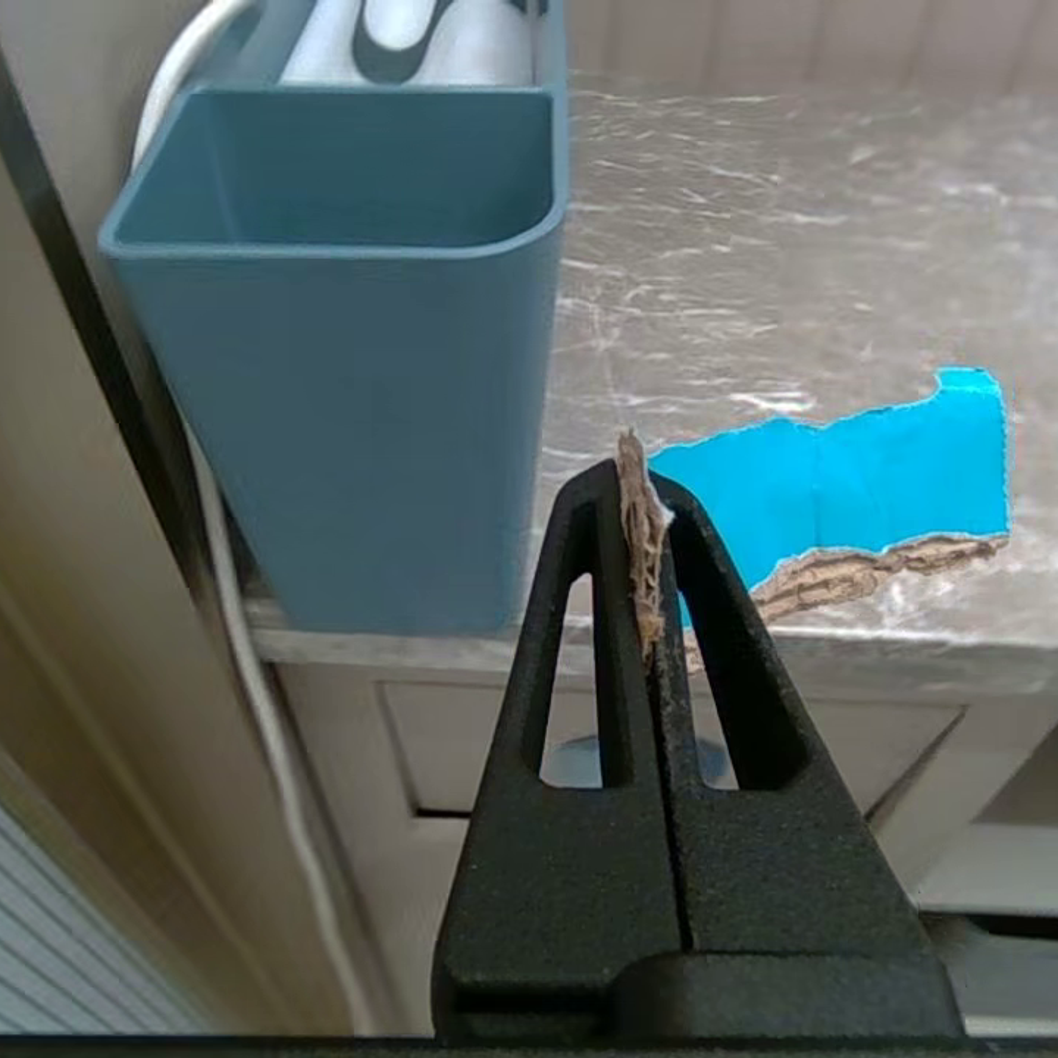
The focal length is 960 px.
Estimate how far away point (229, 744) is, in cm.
42.0
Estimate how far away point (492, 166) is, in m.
0.290
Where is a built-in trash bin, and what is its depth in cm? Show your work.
Location: (407, 181)
Edge pixels: (333, 87), (333, 629)
Span in the image = 629 - 87 = 542 px
Physical span ≈ 17.9 cm
Distance from the camera = focal length × physical span / span in the image = 960 × 17.9 / 542 = 31.7 cm
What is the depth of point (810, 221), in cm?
56.6
